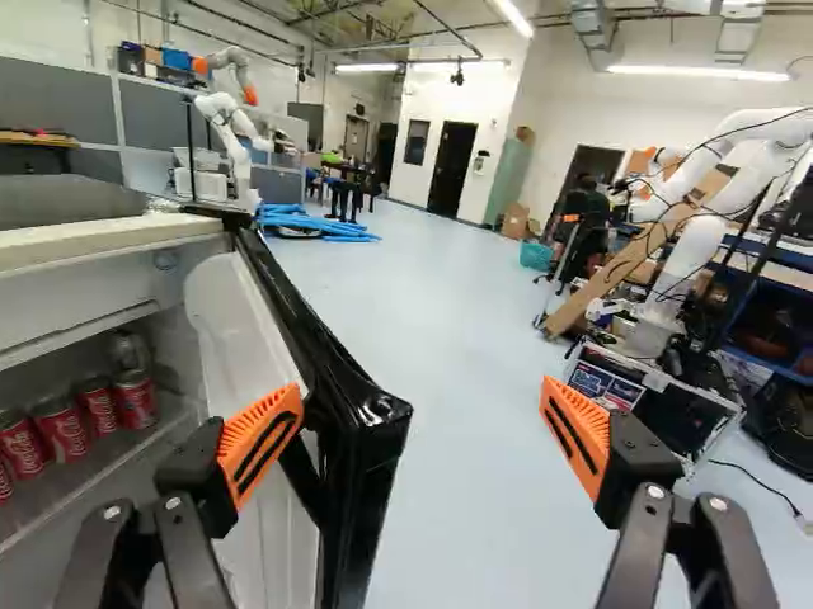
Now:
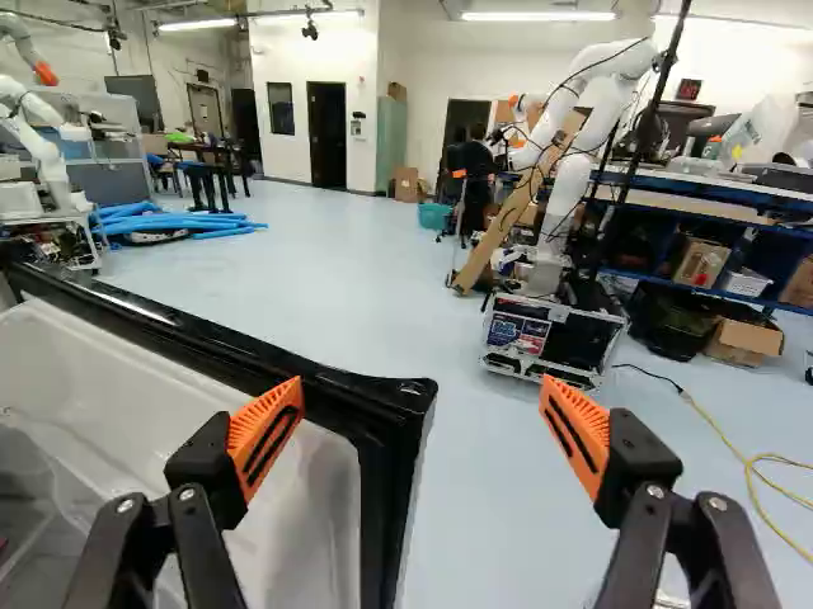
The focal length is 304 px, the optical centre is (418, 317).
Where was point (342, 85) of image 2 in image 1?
[474, 126]
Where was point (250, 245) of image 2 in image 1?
[364, 252]
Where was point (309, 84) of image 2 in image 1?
[445, 123]
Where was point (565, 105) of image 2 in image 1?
[705, 165]
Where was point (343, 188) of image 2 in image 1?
[453, 216]
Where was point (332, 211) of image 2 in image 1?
[439, 235]
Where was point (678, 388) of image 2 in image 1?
[795, 511]
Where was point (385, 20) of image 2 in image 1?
[528, 70]
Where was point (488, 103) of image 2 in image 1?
[621, 152]
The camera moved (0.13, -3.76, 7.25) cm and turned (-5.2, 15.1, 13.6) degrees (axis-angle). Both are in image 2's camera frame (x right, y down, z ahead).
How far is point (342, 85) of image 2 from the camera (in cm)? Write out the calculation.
Match in image 1: (474, 126)
Lens distortion: small
With the camera's turn undone = (474, 126) rotated by (5.2, -15.1, -13.6) degrees = (342, 85)
Shift in x = 342 − 342 = 0 px, too small to triangulate
Depth by eye ≈ 583.8 cm
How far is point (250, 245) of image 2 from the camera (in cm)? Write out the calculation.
Match in image 1: (364, 252)
Lens distortion: small
With the camera's turn undone = (364, 252) rotated by (5.2, -15.1, -13.6) degrees = (254, 242)
Shift in x = 254 − 250 = 4 px, too small to triangulate
Depth by eye ≈ 295.1 cm
